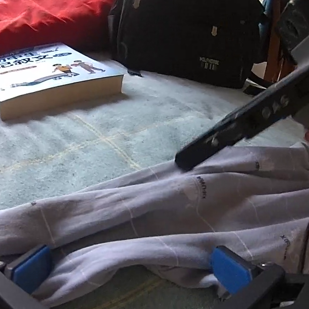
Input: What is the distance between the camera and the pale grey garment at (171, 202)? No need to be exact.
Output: The pale grey garment at (171, 202) sits about 17 cm away.
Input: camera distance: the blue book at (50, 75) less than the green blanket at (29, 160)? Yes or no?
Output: no
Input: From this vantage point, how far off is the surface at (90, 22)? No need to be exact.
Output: Close to 58 cm.
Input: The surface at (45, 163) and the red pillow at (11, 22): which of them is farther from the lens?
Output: The red pillow at (11, 22) is more distant.
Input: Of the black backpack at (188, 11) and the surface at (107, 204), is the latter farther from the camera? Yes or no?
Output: no
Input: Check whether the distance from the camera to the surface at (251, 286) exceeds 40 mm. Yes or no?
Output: yes
